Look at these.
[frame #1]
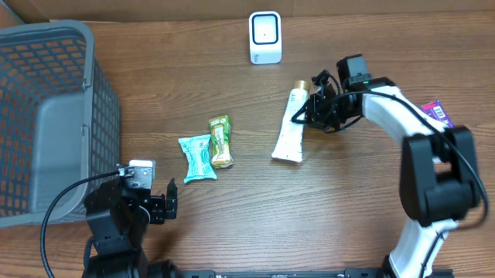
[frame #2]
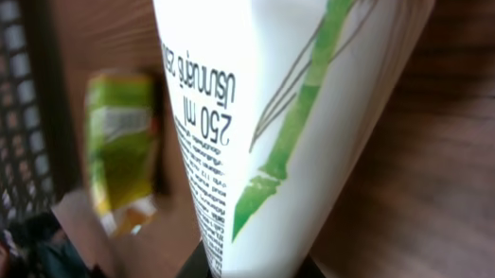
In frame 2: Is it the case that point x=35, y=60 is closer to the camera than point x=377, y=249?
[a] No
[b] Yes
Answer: a
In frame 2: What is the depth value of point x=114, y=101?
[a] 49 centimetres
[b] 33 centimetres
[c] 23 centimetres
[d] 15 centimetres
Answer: c
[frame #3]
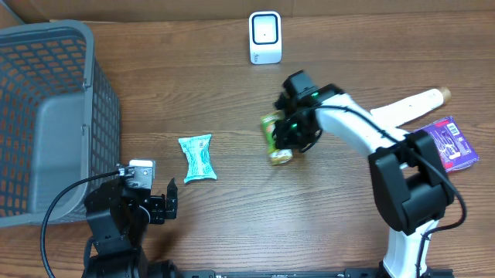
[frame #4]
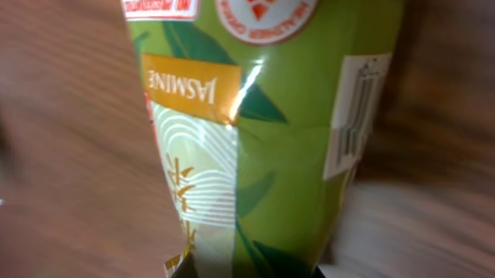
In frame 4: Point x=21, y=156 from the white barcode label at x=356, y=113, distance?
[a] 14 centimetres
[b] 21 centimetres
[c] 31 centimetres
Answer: b
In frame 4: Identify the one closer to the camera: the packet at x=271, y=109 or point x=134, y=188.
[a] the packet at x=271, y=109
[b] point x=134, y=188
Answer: a
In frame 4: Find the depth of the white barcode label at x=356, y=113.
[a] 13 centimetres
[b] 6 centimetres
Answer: b
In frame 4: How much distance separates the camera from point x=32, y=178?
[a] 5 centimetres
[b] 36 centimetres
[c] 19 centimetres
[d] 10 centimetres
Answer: c
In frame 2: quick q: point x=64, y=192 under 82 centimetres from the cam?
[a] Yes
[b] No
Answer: a
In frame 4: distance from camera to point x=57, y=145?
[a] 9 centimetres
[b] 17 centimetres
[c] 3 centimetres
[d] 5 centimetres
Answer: b
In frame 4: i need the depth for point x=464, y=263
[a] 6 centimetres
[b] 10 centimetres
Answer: b
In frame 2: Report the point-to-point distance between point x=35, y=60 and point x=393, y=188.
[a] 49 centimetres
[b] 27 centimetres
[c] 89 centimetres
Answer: a
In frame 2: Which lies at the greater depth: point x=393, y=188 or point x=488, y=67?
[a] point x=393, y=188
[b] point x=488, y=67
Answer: a
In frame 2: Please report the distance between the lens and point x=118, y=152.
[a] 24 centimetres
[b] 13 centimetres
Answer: a
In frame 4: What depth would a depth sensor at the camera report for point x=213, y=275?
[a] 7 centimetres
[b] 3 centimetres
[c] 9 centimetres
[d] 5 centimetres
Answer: a
